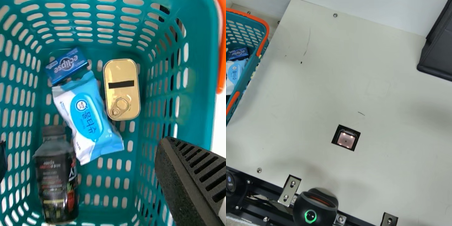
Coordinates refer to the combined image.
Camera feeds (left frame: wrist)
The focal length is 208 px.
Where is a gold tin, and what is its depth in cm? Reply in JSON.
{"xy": [122, 89], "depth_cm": 34.4}
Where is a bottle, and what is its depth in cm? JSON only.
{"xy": [56, 183], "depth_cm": 33.2}
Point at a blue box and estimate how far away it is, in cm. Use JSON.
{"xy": [67, 65], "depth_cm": 37.1}
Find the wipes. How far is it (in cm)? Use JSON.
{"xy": [87, 118], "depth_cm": 33.7}
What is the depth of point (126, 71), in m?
0.34
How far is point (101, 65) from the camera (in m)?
0.39
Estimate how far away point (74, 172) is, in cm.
34.9
